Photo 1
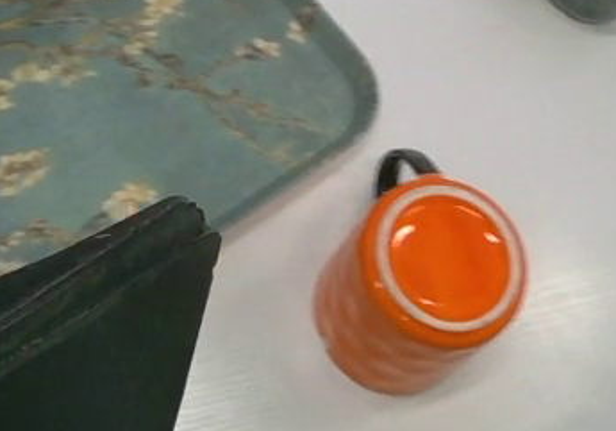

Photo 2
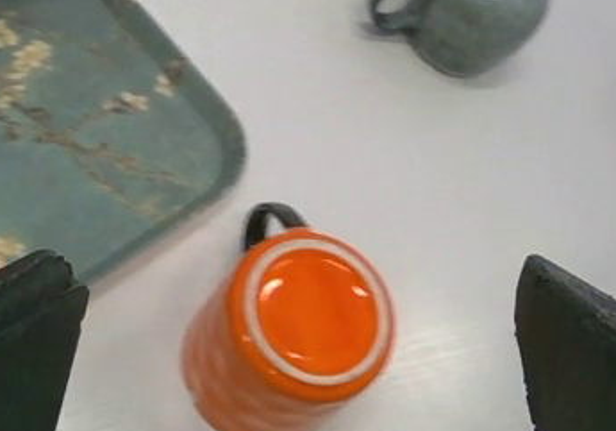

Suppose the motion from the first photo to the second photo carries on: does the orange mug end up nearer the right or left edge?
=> left
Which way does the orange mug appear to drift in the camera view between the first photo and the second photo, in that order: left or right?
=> left
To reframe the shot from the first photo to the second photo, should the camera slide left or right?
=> right
